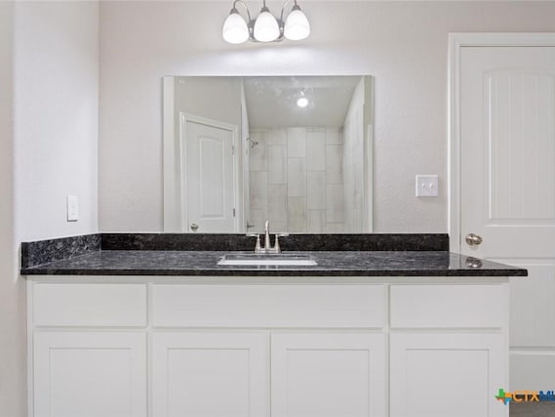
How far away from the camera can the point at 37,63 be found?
1486 millimetres

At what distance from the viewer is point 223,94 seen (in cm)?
204

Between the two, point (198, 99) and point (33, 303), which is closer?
point (33, 303)

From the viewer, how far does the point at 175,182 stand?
2032 millimetres

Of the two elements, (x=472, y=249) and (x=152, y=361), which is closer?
(x=152, y=361)

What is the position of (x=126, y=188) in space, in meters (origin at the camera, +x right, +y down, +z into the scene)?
(-0.79, -0.10, 2.03)

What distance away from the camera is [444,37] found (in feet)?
6.71

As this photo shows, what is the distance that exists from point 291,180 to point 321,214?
237mm

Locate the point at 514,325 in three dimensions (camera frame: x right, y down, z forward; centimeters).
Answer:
(122, 61, 206)

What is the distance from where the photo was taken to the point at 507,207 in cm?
205

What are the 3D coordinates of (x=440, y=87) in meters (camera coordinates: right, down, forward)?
(0.84, -0.62, 2.04)

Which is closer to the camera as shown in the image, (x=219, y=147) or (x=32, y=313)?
(x=32, y=313)

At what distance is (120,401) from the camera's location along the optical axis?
1.40 meters

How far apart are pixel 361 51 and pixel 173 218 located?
1309mm

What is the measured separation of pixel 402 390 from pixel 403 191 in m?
1.00

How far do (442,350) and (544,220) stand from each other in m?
1.11

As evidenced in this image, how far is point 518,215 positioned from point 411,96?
32.5 inches

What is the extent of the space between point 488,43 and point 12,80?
217 centimetres

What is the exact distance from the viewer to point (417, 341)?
1.41m

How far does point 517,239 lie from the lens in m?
2.05

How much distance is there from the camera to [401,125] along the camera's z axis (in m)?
2.05
